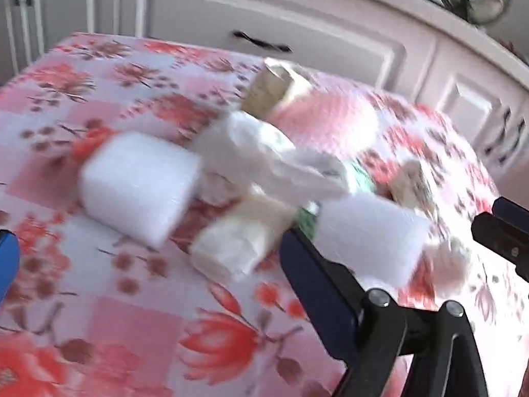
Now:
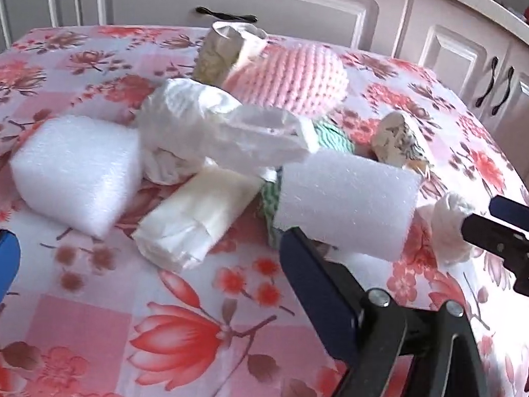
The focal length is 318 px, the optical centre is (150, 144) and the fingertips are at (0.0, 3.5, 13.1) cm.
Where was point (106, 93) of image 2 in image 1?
[155, 109]
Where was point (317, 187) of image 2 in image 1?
[347, 221]
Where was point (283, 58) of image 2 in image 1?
[325, 102]
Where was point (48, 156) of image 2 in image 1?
[120, 170]
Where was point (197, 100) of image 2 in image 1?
[256, 136]
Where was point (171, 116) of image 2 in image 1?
[234, 147]
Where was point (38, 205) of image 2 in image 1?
[100, 214]
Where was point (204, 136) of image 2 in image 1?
[261, 169]
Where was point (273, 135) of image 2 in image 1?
[322, 176]
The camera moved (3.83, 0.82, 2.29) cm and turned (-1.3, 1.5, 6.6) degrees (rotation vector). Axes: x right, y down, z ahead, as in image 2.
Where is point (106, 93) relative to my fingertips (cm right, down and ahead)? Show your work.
Same point in image 1: (155, 109)
Lens distortion: small
With the camera's turn undone = (155, 109) rotated by (1.3, -1.5, -6.6) degrees = (142, 102)
Disparity in x = 142 - 106 = 36 px
Pixels from centre = 142 - 150 = -8 px
Depth = (focal length * move right - pixels from centre * move ahead) / disparity = (318 * 3.83 - (-8) * 2.29) / 36 = (1217.94 - (-18.32)) / 36 = 1236.26 / 36 = 34.3 cm
Right of the camera: about -4.9 cm
Down from the camera: about -5.6 cm
From the fingertips = (right, down, depth) - fingertips = (-4.9, -5.6, 34.3) - (0.0, 3.5, 13.1) = (-4.9, -9.1, 21.2) cm
Is that point where the fingertips would close? no
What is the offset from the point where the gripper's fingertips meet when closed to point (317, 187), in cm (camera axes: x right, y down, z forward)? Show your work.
Same point in image 1: (347, 221)
Lens distortion: too large to triangulate
Depth by eye: about 15.4 cm
Right of the camera: about 9.0 cm
Down from the camera: about 2.3 cm
From the fingertips = (right, down, depth) - fingertips = (9.0, 2.3, 15.4) - (0.0, 3.5, 13.1) = (9.0, -1.2, 2.3) cm
Is that point where the fingertips would close? no
